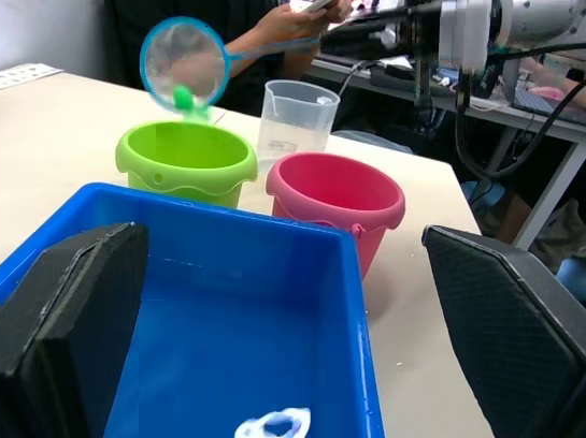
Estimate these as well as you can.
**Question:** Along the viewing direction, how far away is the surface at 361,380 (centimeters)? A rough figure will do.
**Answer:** 20 centimeters

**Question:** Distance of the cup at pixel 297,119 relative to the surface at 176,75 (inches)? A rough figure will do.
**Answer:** 7 inches

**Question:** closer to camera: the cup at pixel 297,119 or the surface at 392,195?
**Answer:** the surface at 392,195

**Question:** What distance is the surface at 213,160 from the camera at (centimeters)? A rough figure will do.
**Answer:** 42 centimeters

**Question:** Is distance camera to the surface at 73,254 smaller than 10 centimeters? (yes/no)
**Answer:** yes

